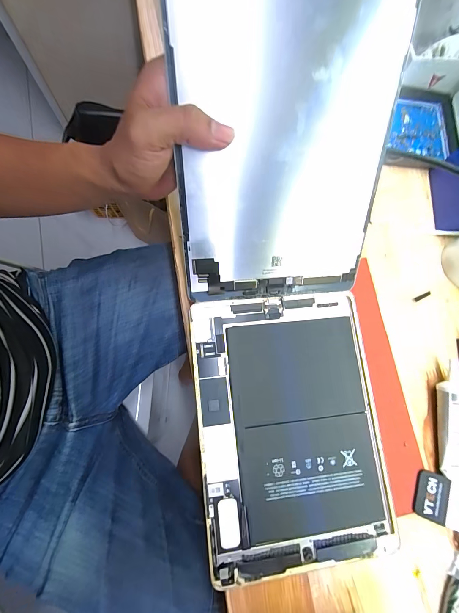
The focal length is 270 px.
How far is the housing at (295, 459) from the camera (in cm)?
25.4
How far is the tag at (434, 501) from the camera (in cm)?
25.0
